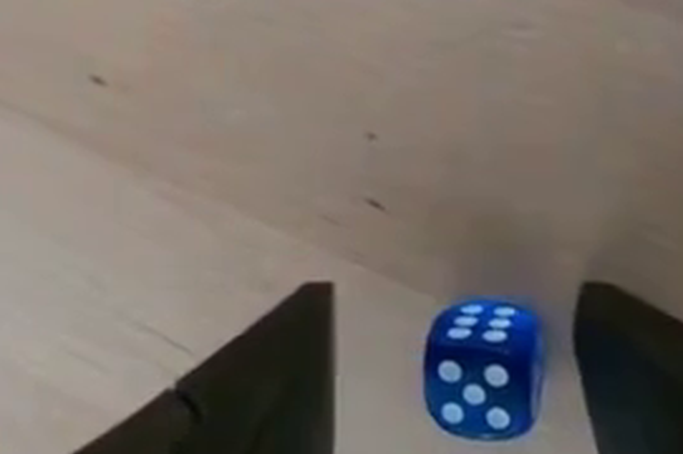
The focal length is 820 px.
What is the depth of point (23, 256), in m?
0.134
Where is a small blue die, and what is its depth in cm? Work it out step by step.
Pixel: (482, 349)
Endpoints: (483, 298), (483, 437)
Span in pixels = 437 - 298 = 139 px
True span ≈ 1.7 cm
Depth = focal length × true span / span in pixels = 820 × 1.7 / 139 = 10.0 cm
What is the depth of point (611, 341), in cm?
9.4
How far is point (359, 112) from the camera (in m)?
0.108
